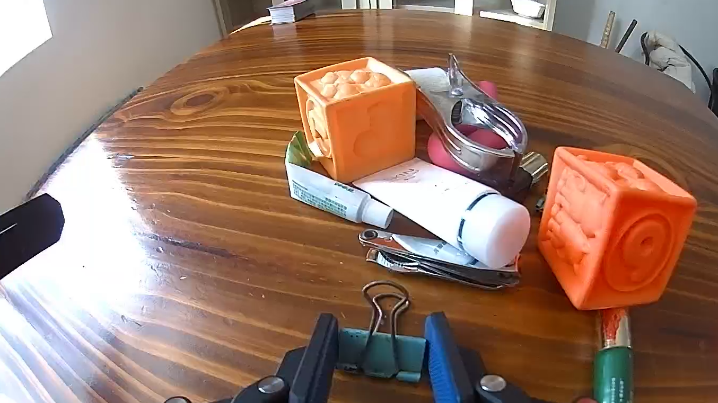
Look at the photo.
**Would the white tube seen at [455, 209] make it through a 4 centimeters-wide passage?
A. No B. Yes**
B. Yes

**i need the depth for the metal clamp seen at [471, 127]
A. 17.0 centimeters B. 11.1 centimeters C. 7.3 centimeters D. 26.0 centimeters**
A. 17.0 centimeters

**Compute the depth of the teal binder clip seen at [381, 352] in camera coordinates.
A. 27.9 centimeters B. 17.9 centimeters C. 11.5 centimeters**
C. 11.5 centimeters

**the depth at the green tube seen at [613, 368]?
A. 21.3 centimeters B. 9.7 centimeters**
B. 9.7 centimeters

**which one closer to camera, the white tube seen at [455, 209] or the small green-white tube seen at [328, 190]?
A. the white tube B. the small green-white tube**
A. the white tube

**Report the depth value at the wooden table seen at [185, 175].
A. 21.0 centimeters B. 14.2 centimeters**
A. 21.0 centimeters

